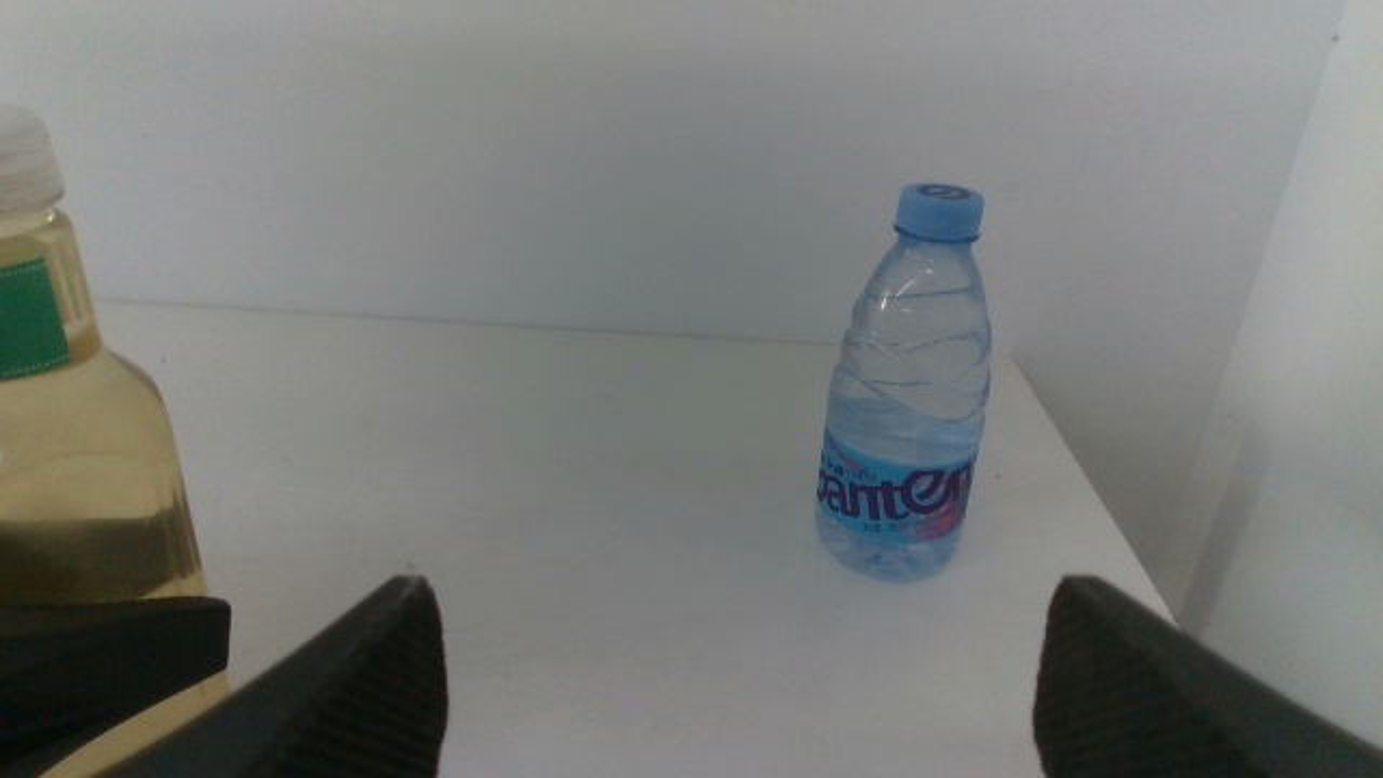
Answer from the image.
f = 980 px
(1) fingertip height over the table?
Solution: 172 mm
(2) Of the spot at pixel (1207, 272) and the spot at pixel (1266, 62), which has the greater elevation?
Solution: The spot at pixel (1266, 62)
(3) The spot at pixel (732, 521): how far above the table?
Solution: 0 mm
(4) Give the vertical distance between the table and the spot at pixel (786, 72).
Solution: 164 mm
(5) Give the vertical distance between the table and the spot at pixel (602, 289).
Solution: 20 mm
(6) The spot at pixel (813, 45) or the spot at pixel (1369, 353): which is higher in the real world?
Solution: The spot at pixel (813, 45)
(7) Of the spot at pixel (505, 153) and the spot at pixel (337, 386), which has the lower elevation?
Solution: The spot at pixel (337, 386)
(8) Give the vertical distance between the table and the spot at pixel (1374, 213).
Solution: 134 mm
